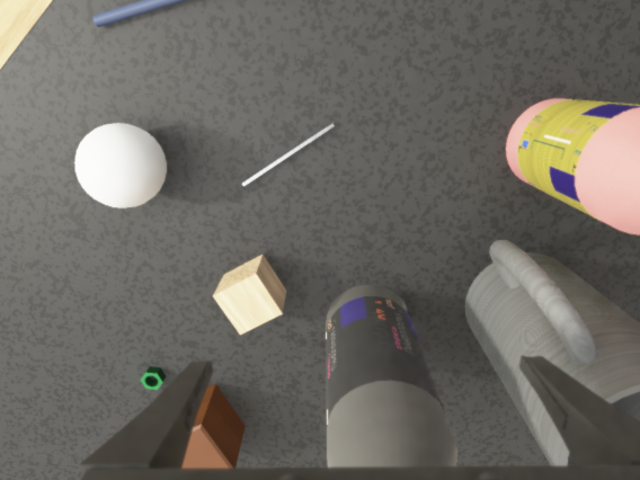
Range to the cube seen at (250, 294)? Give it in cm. It's 23.8 centimeters away.
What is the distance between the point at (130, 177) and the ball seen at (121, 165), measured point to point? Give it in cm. The distance is about 0.7 centimeters.
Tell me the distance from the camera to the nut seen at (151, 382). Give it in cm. I'd say 29.0 centimeters.
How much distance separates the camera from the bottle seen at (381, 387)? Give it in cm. Close to 17.9 centimeters.
